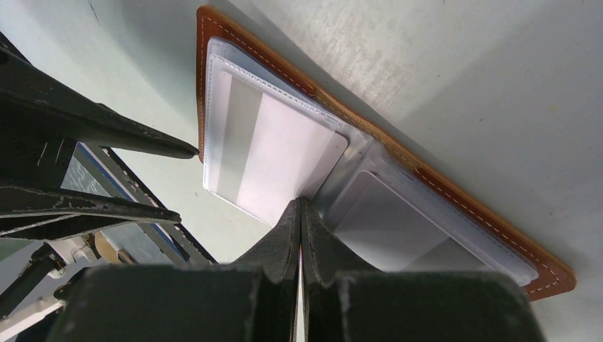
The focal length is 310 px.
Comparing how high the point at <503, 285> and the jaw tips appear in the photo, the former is lower.
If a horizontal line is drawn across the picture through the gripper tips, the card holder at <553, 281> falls below it.
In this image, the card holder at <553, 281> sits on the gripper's right.
